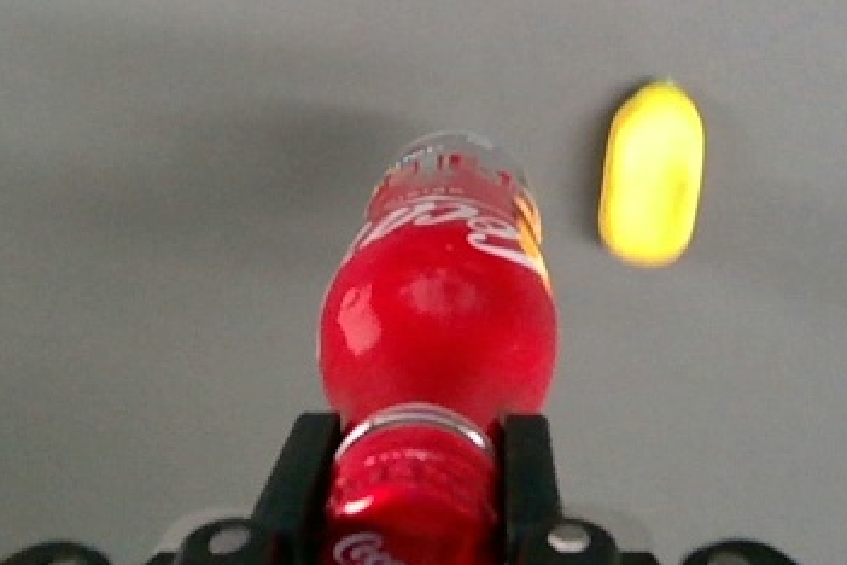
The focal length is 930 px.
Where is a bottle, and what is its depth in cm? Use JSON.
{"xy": [437, 341], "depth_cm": 16.0}
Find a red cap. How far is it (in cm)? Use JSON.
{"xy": [411, 563], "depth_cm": 11.9}
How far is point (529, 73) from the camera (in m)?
0.453
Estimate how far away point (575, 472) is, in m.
0.513
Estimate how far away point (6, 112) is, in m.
0.472
